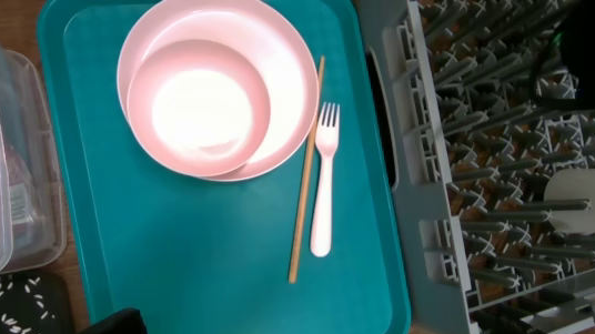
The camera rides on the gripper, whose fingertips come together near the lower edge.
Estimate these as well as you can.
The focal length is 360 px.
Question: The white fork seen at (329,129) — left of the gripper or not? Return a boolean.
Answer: false

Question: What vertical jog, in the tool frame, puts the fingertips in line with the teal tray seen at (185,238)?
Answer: In the gripper frame, the vertical correction needed to align with the teal tray seen at (185,238) is 0.113m down.

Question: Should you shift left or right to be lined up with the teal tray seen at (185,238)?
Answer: Left, I think.

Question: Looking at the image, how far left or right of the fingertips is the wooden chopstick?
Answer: 0.003m to the right, roughly.

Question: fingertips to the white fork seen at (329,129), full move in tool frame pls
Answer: Go 0.011m to the right, 0.028m down and 0.304m forward.

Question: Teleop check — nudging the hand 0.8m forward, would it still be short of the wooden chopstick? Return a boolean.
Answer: false

